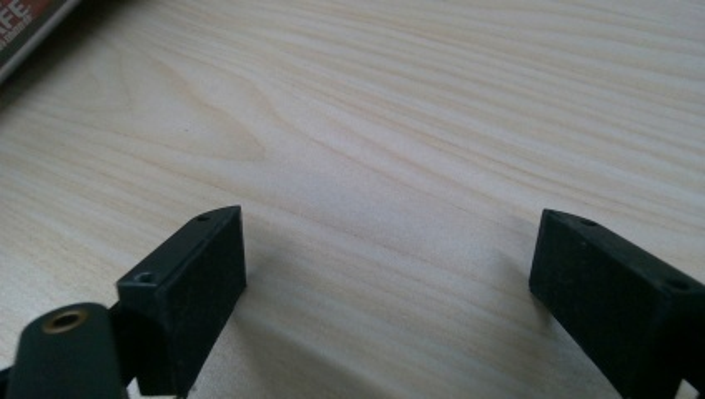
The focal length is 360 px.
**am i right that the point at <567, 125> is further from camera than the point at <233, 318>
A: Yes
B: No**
A

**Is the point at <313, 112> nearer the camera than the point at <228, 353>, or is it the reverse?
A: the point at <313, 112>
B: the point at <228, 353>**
B

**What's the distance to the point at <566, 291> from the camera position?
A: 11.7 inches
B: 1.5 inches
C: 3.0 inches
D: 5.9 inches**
C

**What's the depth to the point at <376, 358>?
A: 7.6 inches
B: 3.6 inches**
B

